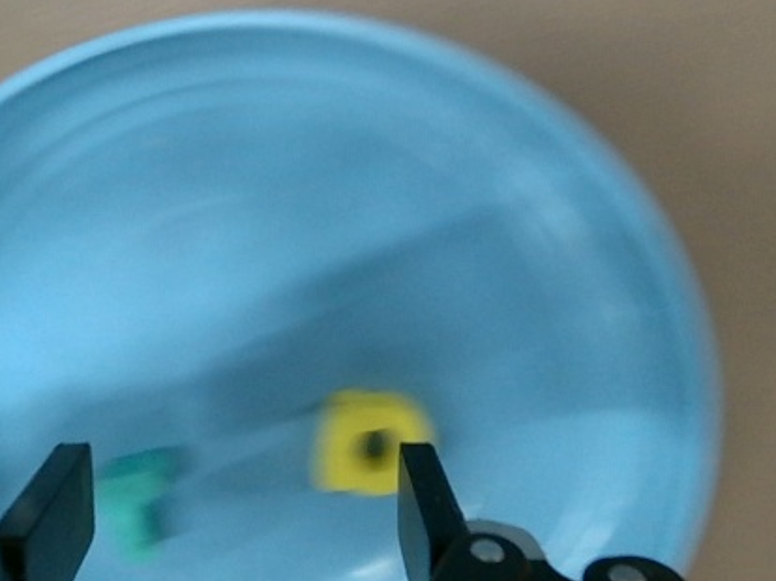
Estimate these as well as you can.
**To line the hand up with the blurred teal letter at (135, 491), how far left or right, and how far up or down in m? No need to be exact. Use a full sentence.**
Depth aside, aligning with the blurred teal letter at (135, 491) needs a move of 0.03 m left and 0.01 m down.

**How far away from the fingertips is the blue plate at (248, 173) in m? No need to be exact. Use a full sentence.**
Measured at the fingertips, my distance to the blue plate at (248, 173) is 0.07 m.

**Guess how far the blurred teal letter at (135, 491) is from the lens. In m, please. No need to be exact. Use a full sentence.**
The estimated depth of the blurred teal letter at (135, 491) from the camera is 0.17 m.

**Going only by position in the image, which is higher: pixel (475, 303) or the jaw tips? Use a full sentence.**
Pixel (475, 303) is higher in the image.

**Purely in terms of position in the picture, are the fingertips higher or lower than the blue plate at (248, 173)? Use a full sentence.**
The fingertips are lower in the picture.

